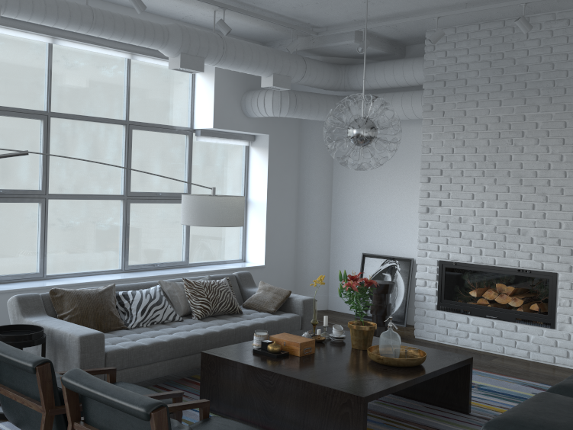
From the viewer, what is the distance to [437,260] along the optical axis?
7048 mm

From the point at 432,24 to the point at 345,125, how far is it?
2.77m

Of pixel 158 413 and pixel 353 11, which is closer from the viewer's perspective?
pixel 158 413

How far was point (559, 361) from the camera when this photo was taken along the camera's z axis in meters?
6.30

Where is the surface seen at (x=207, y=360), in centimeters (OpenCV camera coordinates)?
(-53, 98, 455)

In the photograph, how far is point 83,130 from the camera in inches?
930

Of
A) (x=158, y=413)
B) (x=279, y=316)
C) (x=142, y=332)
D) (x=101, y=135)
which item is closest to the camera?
(x=158, y=413)

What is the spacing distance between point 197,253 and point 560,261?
77.8 feet

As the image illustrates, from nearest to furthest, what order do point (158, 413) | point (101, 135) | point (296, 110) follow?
point (158, 413) → point (296, 110) → point (101, 135)

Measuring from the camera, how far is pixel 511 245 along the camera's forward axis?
655 centimetres

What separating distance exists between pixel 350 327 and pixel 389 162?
360cm

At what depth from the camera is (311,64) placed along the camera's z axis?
746 cm

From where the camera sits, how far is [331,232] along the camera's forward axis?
862 cm

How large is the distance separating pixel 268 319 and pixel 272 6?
2.89 meters

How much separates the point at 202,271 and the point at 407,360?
11.2 ft

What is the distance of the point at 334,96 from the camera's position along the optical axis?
790 cm

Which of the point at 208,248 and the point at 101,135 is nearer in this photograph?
the point at 101,135

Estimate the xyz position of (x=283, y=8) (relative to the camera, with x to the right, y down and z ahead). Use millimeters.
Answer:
(-29, -1952, 6363)

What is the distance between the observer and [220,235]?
3062 centimetres

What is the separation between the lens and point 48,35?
603cm

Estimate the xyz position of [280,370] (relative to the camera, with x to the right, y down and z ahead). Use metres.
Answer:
(-0.04, 0.96, 4.22)

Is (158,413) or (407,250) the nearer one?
(158,413)

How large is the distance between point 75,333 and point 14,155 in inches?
48.0
